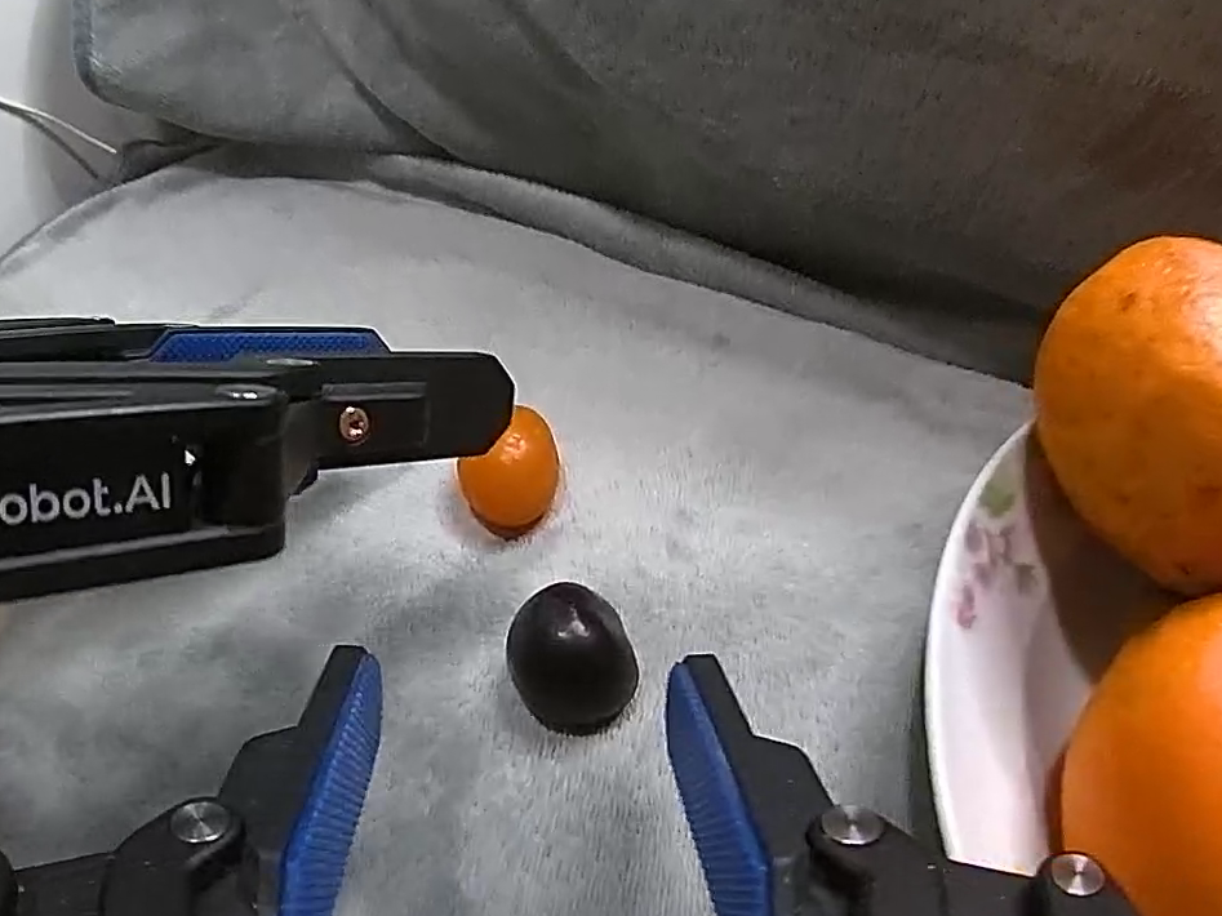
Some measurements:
In the camera view, which way is the flowered white plate at column 1036, row 601 from the dark purple fruit at column 570, row 654: left or right? Answer: right
Considering only width, is the dark purple fruit at column 570, row 654 too wide to pass between fingers opened to 3.5 cm? (Y/N) Answer: N
